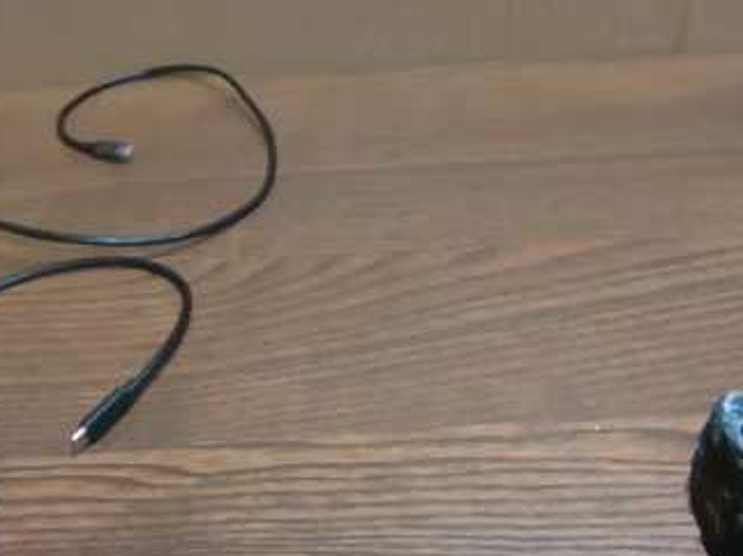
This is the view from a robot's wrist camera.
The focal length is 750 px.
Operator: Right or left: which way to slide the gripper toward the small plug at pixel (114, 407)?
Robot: left
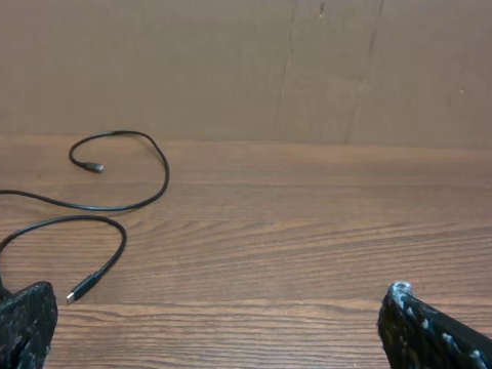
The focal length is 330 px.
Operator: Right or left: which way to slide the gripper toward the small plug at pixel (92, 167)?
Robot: left
